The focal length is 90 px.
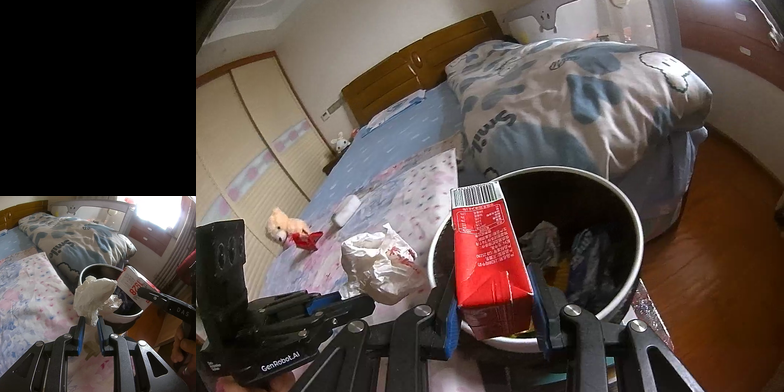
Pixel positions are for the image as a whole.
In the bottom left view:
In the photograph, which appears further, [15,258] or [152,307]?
[152,307]

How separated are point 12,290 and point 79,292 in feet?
0.721

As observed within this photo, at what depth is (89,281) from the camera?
4.26 inches

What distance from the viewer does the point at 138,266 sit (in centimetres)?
148.0

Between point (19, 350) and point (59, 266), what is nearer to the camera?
point (19, 350)

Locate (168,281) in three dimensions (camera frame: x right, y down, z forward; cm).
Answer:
(104.4, -19.0, 107.9)

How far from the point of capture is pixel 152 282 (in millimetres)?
1282

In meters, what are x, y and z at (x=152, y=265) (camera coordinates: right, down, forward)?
(0.895, -0.457, 1.265)

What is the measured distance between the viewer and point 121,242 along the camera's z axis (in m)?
0.502

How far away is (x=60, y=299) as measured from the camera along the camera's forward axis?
0.659 ft

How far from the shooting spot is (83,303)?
4.15 inches

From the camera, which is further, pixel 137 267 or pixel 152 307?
pixel 137 267

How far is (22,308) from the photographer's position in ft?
0.512

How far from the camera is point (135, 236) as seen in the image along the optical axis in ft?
4.092

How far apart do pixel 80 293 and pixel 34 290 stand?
0.544ft

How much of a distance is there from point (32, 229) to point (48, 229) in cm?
25.2

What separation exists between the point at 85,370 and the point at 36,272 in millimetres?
284
